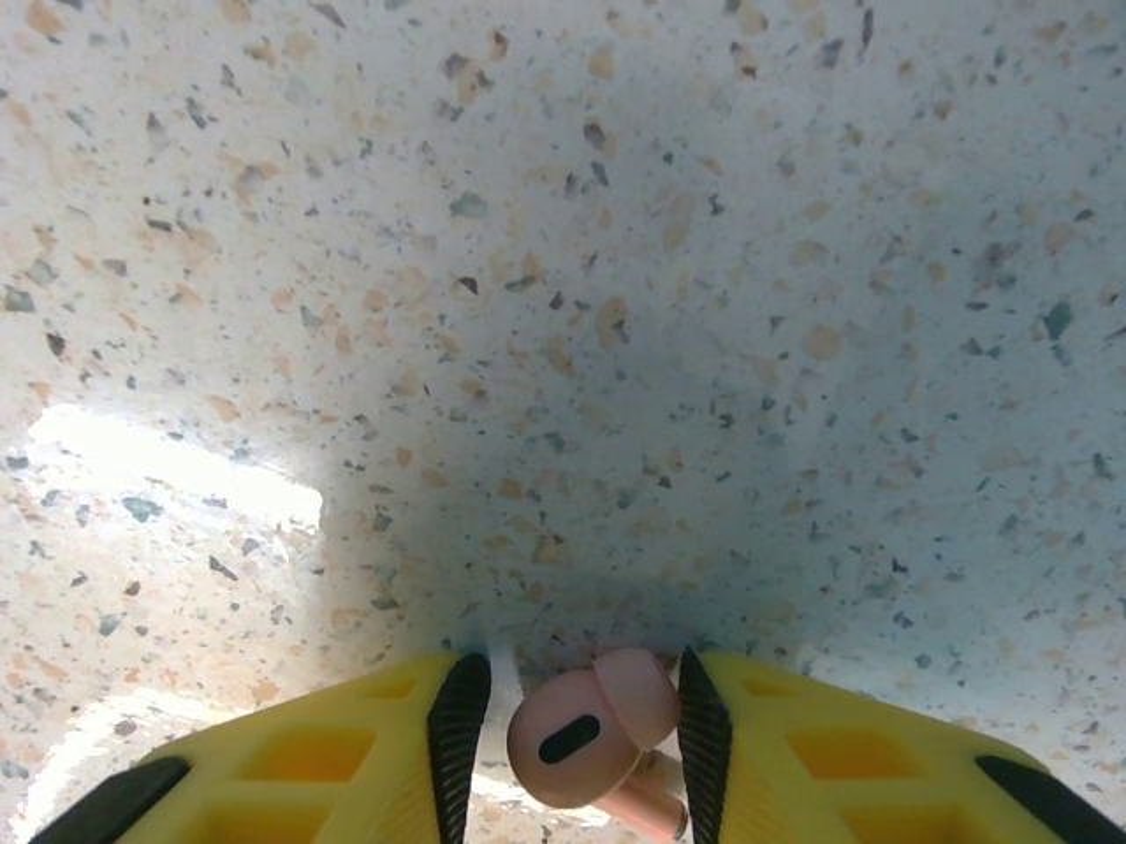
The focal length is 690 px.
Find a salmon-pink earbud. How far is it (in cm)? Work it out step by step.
Position in the image: (583, 730)
Opposite edges: (509, 752), (657, 744)
Size in the image = √((657 − 509)² + (752 − 744)²) = 148 px
Real size ≈ 1.9 cm
Distance from the camera = focal length × real size ÷ size in the image = 690 × 1.9 ÷ 148 = 8.9 cm
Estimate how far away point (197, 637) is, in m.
0.090
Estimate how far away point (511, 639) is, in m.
0.091
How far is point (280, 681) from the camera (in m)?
0.092
